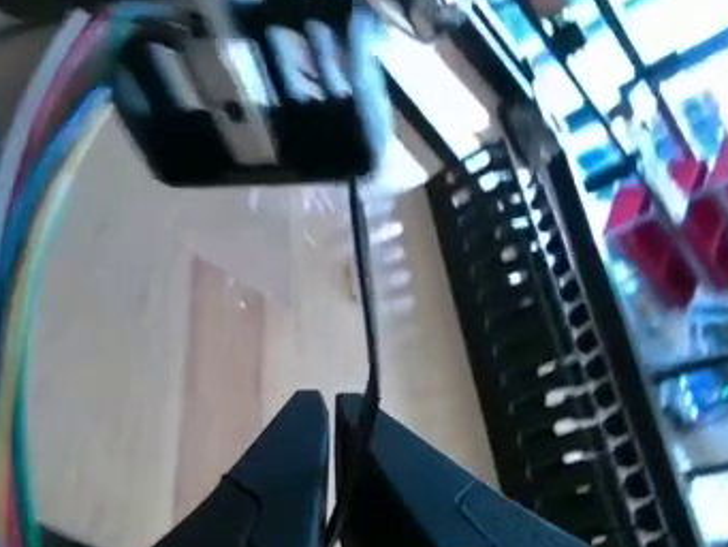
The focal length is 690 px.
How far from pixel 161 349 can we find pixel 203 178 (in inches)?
1.86

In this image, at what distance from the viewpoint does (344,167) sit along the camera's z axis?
0.479ft

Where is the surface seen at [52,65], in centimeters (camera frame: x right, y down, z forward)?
(-8.3, -5.6, 17.7)

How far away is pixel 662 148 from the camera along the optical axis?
3440mm

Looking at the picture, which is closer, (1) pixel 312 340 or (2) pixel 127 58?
(2) pixel 127 58

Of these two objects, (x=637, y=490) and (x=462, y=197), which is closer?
(x=637, y=490)

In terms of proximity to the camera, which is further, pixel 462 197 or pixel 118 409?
pixel 462 197

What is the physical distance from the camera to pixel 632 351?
548 millimetres

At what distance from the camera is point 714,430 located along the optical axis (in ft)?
10.196

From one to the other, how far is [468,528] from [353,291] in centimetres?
20.6

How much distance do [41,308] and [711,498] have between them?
10.886ft

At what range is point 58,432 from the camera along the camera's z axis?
0.457ft

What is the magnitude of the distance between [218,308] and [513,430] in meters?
0.165

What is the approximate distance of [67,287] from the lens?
0.513 ft

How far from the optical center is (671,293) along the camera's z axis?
3451 millimetres

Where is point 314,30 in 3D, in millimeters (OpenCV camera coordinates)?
(-10, -45, 132)

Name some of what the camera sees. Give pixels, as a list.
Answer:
- ziptie (361, 283)

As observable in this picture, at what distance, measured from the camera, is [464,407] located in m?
0.308
